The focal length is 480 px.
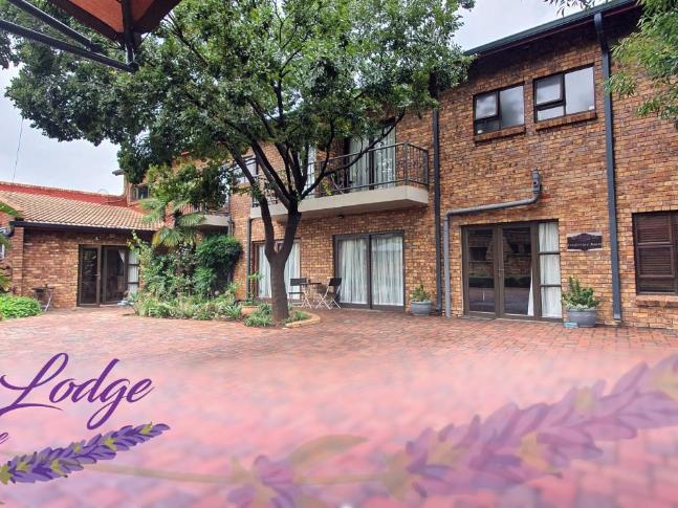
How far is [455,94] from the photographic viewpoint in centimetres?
1076

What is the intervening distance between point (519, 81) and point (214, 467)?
31.4 ft

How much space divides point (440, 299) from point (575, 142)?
4.20 metres

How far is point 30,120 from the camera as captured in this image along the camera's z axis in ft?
31.7

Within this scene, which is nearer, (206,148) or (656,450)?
(656,450)

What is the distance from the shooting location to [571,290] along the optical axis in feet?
28.6

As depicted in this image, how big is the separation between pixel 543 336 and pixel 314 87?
5.57 metres

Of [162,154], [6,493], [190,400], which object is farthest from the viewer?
[162,154]

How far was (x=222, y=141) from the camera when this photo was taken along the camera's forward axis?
890cm

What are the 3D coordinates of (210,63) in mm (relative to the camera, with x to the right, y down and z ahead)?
(-2108, -3127, 7875)

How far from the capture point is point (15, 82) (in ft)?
31.1

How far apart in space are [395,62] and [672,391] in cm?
829

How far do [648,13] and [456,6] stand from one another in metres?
3.59

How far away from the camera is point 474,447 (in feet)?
3.69

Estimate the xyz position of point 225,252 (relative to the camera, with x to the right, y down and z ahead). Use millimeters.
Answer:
(-3527, -32, 14996)

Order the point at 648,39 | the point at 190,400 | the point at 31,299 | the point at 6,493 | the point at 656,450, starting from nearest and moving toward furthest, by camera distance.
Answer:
1. the point at 6,493
2. the point at 656,450
3. the point at 190,400
4. the point at 648,39
5. the point at 31,299

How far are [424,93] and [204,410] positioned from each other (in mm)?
7020

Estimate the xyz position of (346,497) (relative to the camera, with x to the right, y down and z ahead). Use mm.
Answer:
(35, 1105, 2166)

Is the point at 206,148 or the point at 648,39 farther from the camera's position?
the point at 206,148

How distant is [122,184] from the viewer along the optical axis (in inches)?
933

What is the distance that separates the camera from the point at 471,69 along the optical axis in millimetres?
10376

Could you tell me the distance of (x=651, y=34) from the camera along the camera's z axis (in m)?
5.03

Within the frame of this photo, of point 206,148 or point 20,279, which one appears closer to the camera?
point 206,148
